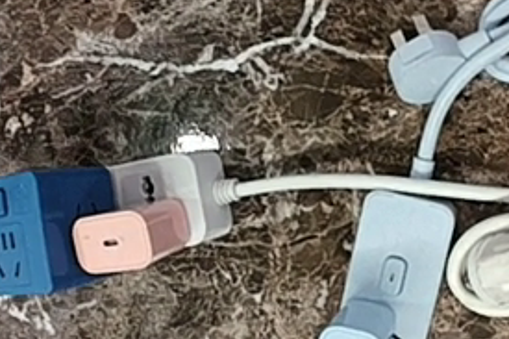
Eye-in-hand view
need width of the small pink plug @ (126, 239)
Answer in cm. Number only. 2.8
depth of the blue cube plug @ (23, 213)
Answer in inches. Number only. 10.9
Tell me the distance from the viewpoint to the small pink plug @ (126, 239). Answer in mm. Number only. 279
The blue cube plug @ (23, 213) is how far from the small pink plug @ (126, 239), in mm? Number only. 54
